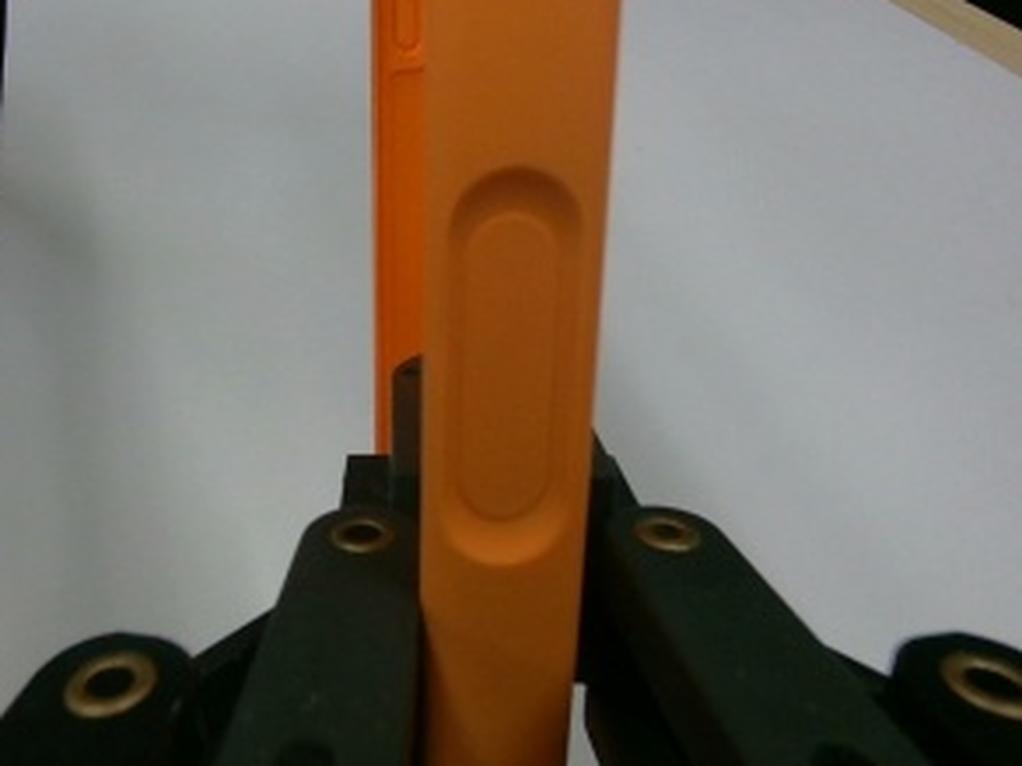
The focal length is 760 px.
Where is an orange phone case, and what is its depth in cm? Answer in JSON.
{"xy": [519, 8], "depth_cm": 5.0}
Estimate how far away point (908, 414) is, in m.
0.238
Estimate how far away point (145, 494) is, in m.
0.212
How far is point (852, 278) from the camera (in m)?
0.281
